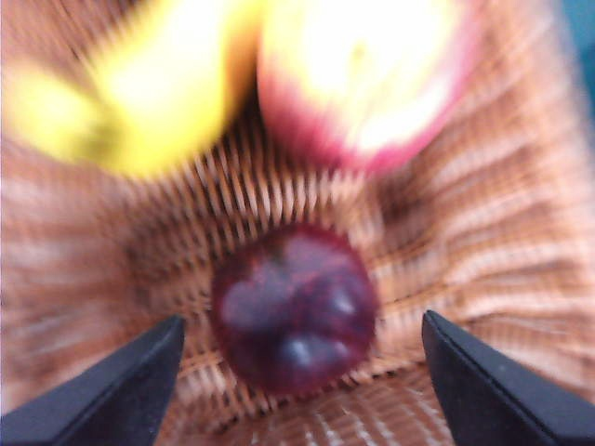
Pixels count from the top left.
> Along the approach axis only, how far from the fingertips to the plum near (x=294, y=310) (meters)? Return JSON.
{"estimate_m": 0.009}
